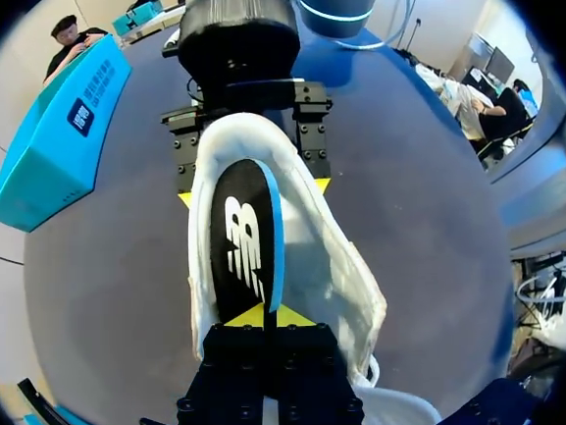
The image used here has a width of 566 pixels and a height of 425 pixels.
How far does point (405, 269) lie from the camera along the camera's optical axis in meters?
0.187

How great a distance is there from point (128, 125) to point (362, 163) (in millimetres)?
360

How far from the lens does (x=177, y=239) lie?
19.4 centimetres

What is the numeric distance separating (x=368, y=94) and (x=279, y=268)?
1.010ft

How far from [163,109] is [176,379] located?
36.7 centimetres

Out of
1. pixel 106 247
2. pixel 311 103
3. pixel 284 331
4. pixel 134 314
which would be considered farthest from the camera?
pixel 106 247

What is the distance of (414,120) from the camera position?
0.257 metres

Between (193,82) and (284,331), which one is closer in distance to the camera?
(284,331)

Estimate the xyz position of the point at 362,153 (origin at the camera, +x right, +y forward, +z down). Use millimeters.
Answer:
(96, 230, -71)

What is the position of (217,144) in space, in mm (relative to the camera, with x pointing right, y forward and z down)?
(-33, 98, -35)

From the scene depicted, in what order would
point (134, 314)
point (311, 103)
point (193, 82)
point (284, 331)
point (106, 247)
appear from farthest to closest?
point (193, 82) > point (106, 247) > point (134, 314) > point (311, 103) > point (284, 331)

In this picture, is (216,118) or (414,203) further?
(414,203)

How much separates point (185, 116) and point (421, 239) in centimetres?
26.2

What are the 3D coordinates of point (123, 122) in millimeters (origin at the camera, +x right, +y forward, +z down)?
(-273, 255, -164)

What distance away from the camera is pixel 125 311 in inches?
6.45

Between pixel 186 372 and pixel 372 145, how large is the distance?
1.098 feet

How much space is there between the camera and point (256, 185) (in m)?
0.098

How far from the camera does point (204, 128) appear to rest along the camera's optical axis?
149 mm

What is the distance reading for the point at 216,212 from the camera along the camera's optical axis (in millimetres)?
114

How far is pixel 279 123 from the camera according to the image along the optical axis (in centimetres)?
24.3

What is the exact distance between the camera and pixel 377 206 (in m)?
0.209

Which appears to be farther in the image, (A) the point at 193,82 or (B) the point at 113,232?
(A) the point at 193,82

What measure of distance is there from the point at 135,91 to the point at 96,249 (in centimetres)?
31.3
